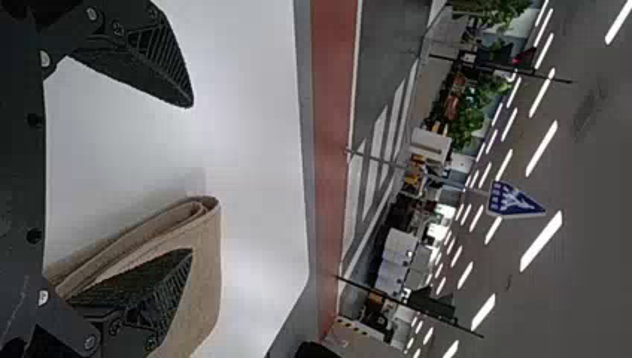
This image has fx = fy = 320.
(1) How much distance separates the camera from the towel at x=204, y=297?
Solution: Approximately 0.39 metres.
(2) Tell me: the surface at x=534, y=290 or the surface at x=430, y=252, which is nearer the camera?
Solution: The surface at x=534, y=290.
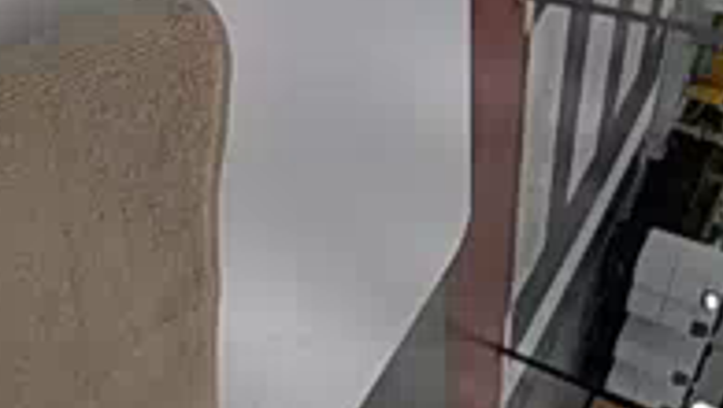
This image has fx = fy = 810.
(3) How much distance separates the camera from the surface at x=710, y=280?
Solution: Approximately 7.79 metres.
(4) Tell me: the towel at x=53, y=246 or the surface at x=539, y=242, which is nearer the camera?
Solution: The towel at x=53, y=246.
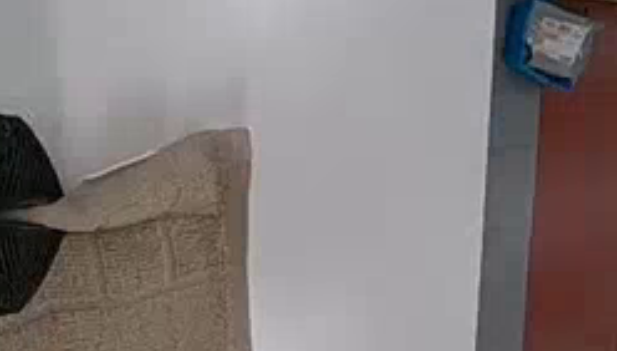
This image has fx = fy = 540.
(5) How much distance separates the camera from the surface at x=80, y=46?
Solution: Approximately 0.19 metres.
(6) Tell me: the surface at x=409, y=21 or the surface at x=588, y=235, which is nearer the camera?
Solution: The surface at x=409, y=21.
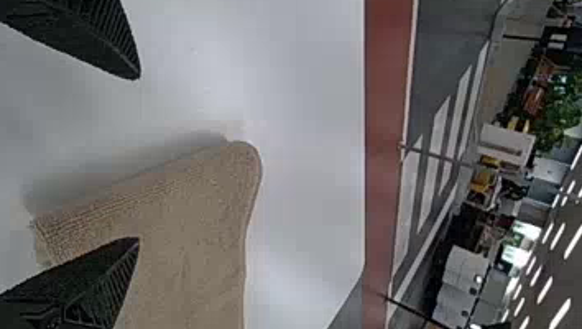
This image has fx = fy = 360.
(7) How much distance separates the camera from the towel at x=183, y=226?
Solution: Approximately 0.31 metres.
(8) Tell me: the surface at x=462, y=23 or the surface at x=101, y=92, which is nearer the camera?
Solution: The surface at x=101, y=92.
